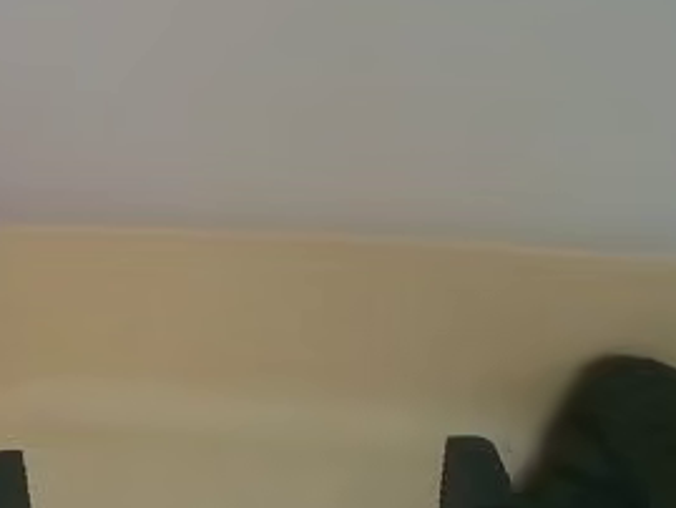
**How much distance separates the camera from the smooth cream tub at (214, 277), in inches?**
14.0 in

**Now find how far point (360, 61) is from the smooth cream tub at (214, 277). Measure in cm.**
10.2 cm

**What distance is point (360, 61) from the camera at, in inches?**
15.1 in

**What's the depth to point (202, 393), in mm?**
377 mm

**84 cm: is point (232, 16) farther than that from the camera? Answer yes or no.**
no

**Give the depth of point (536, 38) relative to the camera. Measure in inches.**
14.7 in

